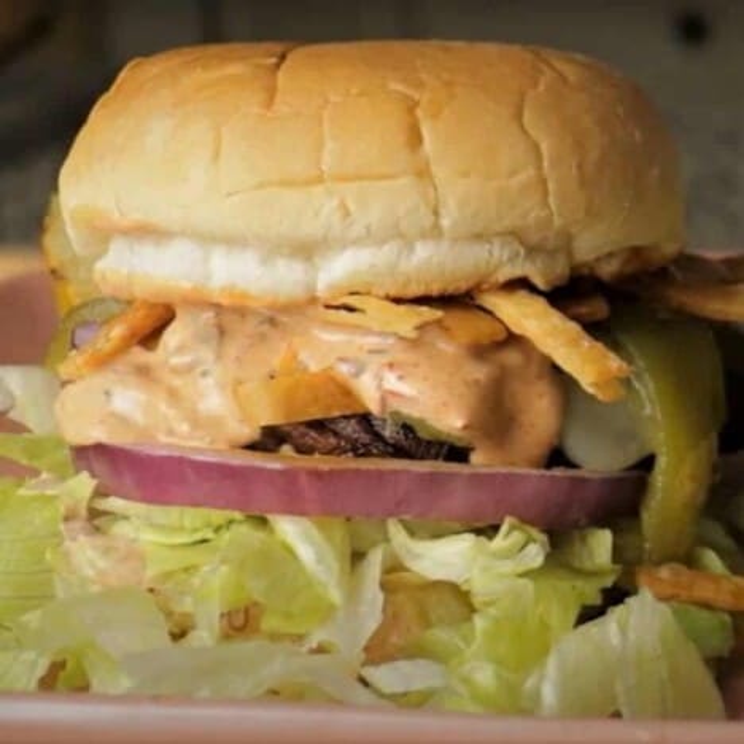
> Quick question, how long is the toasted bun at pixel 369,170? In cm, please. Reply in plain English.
In the real world, the longest dimension of the toasted bun at pixel 369,170 is about 10.2 centimeters.
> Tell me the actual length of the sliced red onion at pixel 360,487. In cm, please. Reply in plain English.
The longest side of the sliced red onion at pixel 360,487 is approximately 9.3 centimeters.
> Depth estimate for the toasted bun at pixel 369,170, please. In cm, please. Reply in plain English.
Judging by eye, the toasted bun at pixel 369,170 is 48.5 centimeters from the camera.
